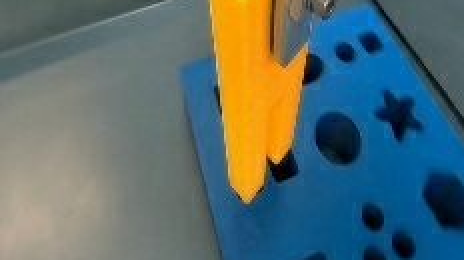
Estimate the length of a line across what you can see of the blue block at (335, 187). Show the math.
Physical size ≈ 22.9 cm
Edges: (217, 228), (463, 144)
Size in pixels = √((463 − 217)² + (228 − 144)²) = 260 px
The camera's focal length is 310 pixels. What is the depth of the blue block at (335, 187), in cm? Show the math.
Distance from the camera = focal length × physical size ÷ size in pixels = 310 × 22.9 ÷ 260 = 27.3 cm
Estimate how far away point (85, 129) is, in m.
0.337
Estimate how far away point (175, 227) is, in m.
0.292
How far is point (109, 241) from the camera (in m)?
0.284
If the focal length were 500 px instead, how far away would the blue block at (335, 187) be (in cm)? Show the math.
Distance from the camera = focal length × physical size ÷ size in pixels = 500 × 22.9 ÷ 260 = 44.0 cm
